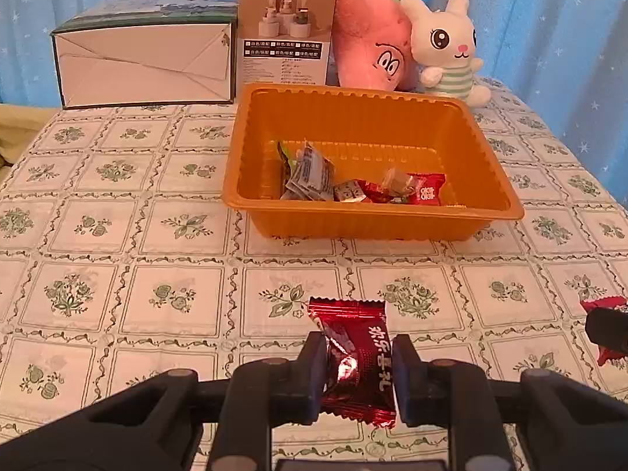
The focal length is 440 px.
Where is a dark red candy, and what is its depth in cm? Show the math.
Pixel: (354, 356)
Edge pixels: (345, 300), (362, 422)
Size in pixels = √((362 - 345)² + (422 - 300)²) = 123 px
Actual size ≈ 4.5 cm
Depth = focal length · actual size / size in pixels = 440 · 4.5 / 123 = 16.1 cm
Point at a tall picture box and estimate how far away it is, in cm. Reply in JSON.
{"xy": [286, 28], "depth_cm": 54.4}
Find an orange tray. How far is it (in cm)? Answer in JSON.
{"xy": [373, 103], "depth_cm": 50.6}
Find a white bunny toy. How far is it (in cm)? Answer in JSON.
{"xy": [446, 45], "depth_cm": 57.4}
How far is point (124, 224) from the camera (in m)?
0.384
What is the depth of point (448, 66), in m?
0.597
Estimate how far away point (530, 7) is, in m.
0.764
